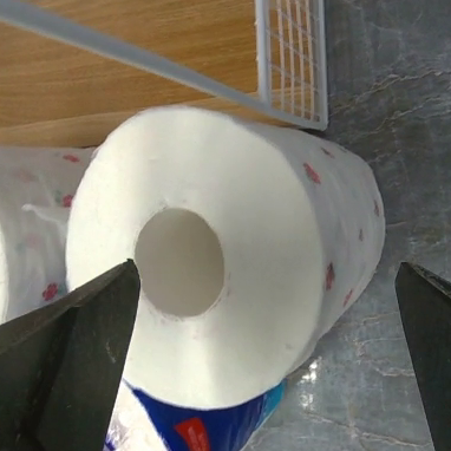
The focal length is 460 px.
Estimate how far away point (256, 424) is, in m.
0.244
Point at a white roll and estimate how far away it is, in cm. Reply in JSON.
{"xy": [249, 224], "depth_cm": 15.0}
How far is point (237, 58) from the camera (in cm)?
25.9
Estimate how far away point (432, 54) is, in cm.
23.1
